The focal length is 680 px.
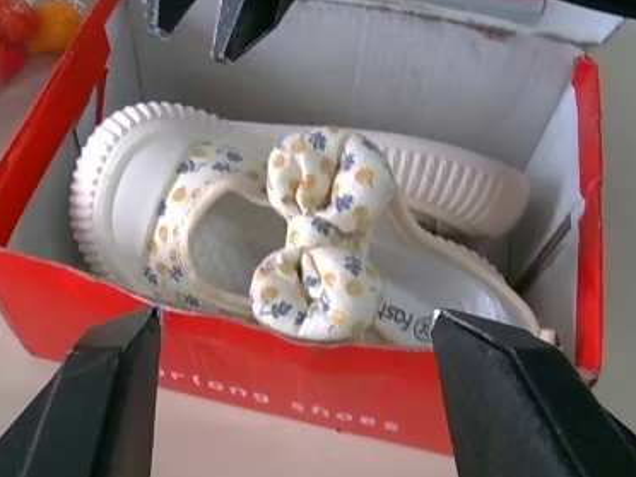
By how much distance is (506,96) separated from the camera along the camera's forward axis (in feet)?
0.91

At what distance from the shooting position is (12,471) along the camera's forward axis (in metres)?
0.06

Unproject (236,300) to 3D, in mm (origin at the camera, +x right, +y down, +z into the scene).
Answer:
(-27, 20, 218)

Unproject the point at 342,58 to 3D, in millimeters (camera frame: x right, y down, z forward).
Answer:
(9, -71, 276)

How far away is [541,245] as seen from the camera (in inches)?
9.93

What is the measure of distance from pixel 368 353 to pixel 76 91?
147 mm

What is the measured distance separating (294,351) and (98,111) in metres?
0.13

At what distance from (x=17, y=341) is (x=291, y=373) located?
0.11 meters

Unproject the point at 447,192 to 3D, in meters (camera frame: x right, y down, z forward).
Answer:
(0.046, -0.016, 0.254)

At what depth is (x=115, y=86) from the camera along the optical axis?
277 millimetres

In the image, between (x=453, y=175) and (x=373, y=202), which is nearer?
(x=373, y=202)

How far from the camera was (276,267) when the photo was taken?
0.19 metres

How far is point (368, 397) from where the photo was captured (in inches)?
8.47

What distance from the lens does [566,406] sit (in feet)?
0.23

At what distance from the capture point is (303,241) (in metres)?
0.19

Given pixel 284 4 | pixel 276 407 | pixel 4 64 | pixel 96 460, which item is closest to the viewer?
pixel 96 460

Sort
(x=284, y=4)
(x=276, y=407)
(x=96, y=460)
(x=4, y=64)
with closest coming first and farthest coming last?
1. (x=96, y=460)
2. (x=284, y=4)
3. (x=276, y=407)
4. (x=4, y=64)

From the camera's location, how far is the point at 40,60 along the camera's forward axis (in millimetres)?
361

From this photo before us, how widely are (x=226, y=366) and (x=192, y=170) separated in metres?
0.07

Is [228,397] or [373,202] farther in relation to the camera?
[228,397]

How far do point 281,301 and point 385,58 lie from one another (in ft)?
0.42

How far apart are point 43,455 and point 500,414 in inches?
1.96

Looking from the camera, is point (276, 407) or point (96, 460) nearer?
point (96, 460)
